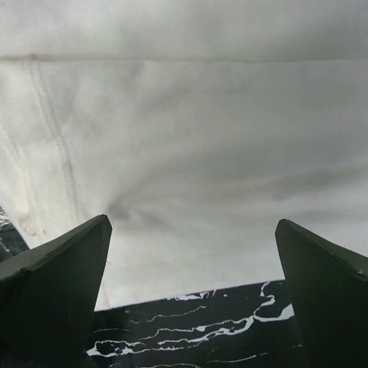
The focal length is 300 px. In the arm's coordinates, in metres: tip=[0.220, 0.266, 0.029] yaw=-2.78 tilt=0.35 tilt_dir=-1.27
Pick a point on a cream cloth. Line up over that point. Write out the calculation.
Cream cloth: at (198, 138)
Where the gripper would land: (189, 206)
Offset right in the image ~ 0.005 m
Offset up in the image ~ 0.040 m
Image right, in the arm's axes = (cos(yaw), sin(yaw)) = (cos(-2.78), sin(-2.78)) = (-0.935, -0.354)
Image up, in the arm's axes = (-sin(yaw), cos(yaw)) = (0.354, -0.935)
Move = offset right * image right + offset up * image up = 0.005 * (-0.935, -0.354) + 0.040 * (0.354, -0.935) = (0.009, -0.039) m
New position = tip + move = (0.220, 0.266) + (0.009, -0.039) = (0.229, 0.227) m
Distance to move = sqrt(0.009**2 + (-0.039)**2) = 0.040 m
Already lined up (within 0.02 m)? 0.040 >= 0.02, so no
